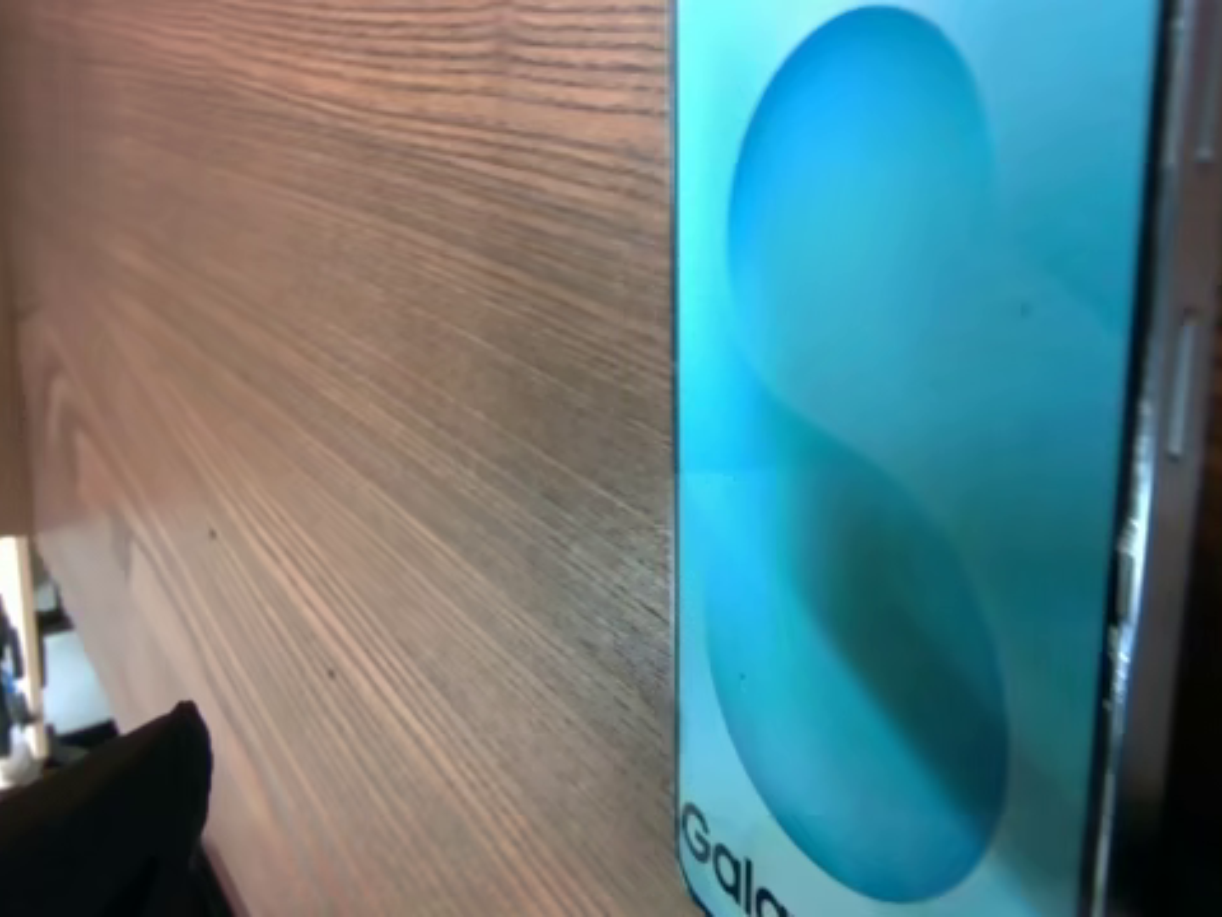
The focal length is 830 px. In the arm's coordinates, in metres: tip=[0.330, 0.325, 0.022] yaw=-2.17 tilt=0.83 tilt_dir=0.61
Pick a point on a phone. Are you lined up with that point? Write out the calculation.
Phone: at (955, 154)
Spot straight below the gripper: (734, 693)
Gap right in the picture ≈ 0.028 m
Gap up in the picture ≈ 0.065 m
Picture right, in the arm's axes = (cos(yaw), sin(yaw)) = (cos(-2.17), sin(-2.17)) = (-0.564, -0.826)
Picture up, in the arm's axes = (-sin(yaw), cos(yaw)) = (0.826, -0.564)
Move = gap right × picture right + gap up × picture up = 0.028 × (-0.564, -0.826) + 0.065 × (0.826, -0.564) = (0.038, -0.060) m
Goal = tip + move = (0.330, 0.325) + (0.038, -0.060) = (0.368, 0.265) m
Length of the move = √(0.038² + (-0.060)²) = 0.071 m
Lined up (within 0.02 m)? 0.071 ≥ 0.02, so no
